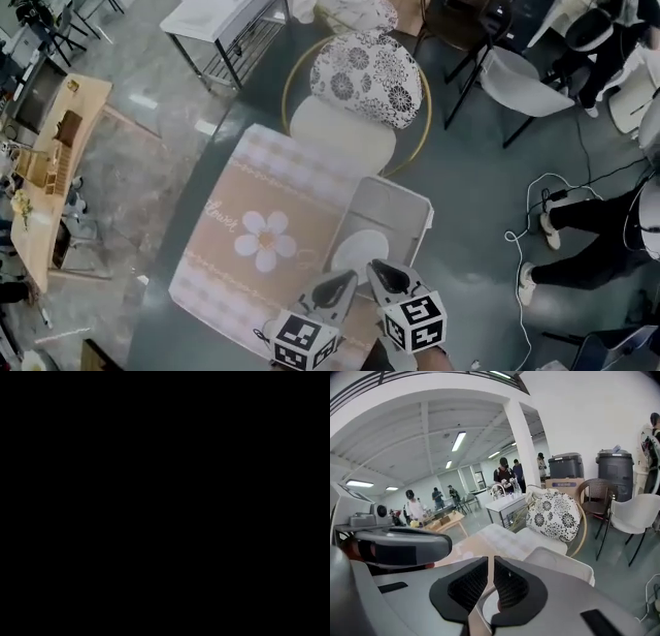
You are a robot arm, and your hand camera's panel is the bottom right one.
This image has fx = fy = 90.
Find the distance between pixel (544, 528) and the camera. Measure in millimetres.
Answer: 594 mm
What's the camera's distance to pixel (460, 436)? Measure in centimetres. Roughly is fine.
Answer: 208 cm
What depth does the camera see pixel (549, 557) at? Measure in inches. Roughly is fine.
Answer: 10 in
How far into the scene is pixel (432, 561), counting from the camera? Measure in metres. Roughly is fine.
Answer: 0.07 m
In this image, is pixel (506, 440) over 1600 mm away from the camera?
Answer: Yes
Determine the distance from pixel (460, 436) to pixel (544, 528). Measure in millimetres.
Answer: 2724 mm
